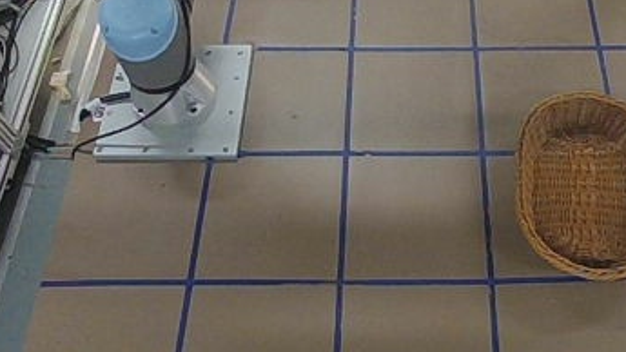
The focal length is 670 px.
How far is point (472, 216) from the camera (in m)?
1.12
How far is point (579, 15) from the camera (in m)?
1.34
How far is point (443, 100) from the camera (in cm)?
124.2
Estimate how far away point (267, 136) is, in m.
1.21
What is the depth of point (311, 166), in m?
1.17
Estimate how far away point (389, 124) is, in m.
1.22
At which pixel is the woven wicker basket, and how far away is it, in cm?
(594, 185), 112.6 cm
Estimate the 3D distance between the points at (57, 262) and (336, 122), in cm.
51.6
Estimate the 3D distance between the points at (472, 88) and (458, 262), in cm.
35.5
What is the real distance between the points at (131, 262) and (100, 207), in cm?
11.9
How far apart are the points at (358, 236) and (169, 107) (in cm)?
39.6
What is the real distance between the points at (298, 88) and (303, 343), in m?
0.49
